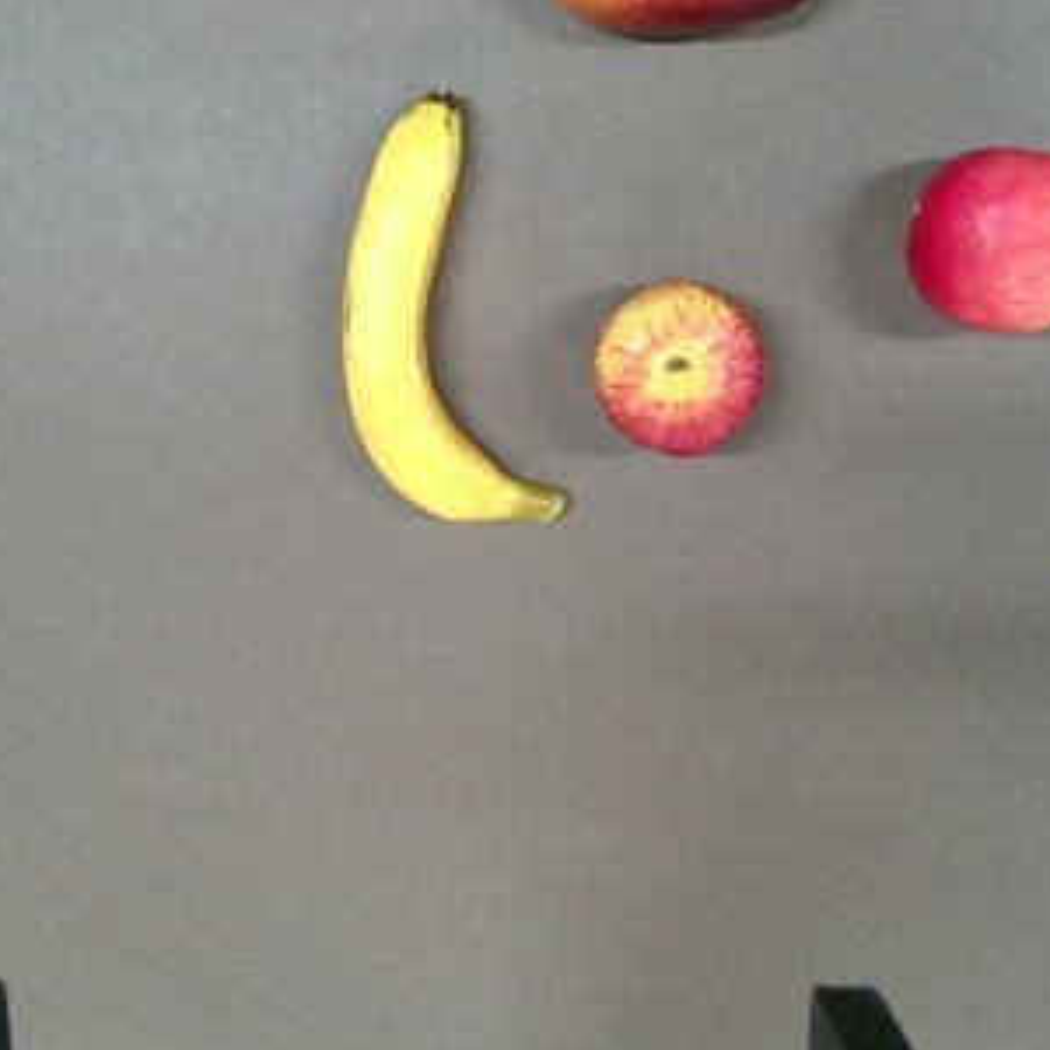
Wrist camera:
Q1. Knock the apple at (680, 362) into the banana: which way does the banana go on camera, right or left?
A1. left

Q2. Which direction, right or left, would the banana need to go to end up on the other side of the apple as seen by the camera?
A2. right

